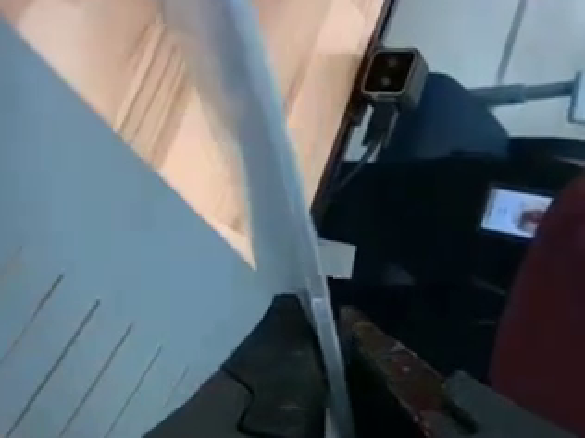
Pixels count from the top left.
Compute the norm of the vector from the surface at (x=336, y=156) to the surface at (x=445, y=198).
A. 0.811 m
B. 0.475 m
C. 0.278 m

C. 0.278 m

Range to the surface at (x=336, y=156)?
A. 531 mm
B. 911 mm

A. 531 mm

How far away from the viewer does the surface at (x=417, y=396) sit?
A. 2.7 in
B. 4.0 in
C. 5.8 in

A. 2.7 in

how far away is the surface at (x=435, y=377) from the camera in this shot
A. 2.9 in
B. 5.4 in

A. 2.9 in

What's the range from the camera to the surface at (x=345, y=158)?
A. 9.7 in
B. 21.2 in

B. 21.2 in

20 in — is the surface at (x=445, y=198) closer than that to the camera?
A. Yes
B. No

B. No

